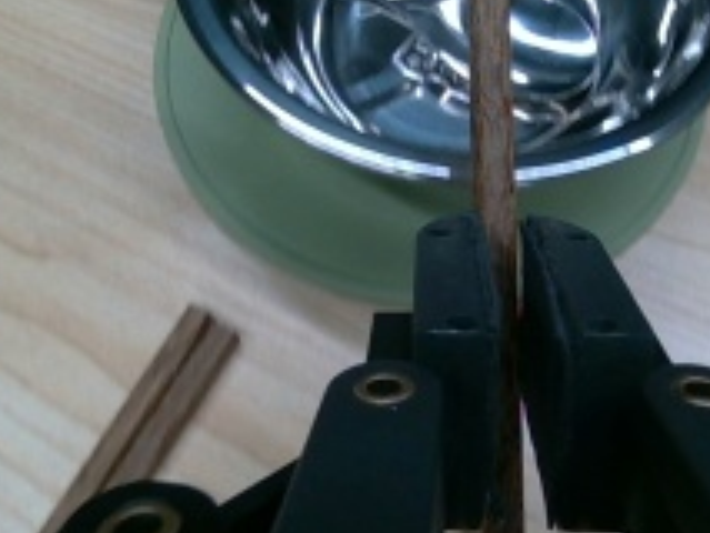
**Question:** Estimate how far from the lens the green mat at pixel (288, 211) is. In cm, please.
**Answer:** Approximately 19.3cm.

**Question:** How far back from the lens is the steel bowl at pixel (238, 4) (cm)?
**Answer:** Approximately 16.6cm.

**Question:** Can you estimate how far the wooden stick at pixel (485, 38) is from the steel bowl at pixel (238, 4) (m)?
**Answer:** Approximately 0.076m.

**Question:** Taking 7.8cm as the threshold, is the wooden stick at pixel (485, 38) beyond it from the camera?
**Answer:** Yes.

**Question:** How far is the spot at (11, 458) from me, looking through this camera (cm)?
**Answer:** Approximately 17.7cm.

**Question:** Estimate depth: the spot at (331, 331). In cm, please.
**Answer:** Approximately 18.4cm.

